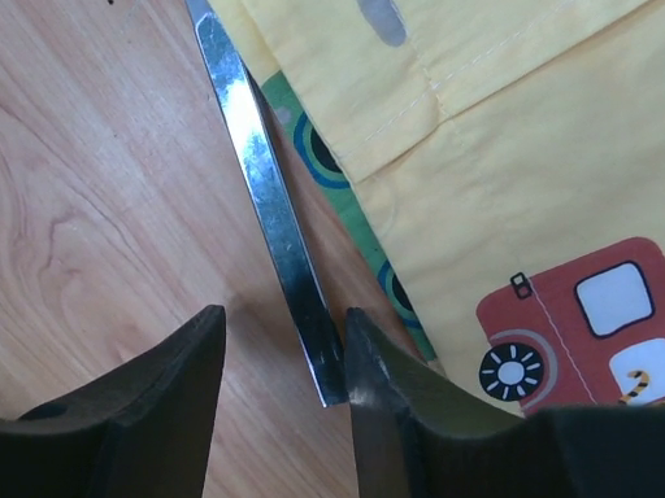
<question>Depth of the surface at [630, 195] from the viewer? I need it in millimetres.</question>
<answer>130</answer>
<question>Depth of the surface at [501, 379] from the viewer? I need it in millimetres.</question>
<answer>145</answer>
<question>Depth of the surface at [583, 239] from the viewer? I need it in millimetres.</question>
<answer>134</answer>
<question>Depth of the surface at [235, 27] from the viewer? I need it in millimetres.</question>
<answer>134</answer>
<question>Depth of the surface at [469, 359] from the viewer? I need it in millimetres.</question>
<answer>145</answer>
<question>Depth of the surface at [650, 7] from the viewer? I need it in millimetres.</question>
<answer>119</answer>
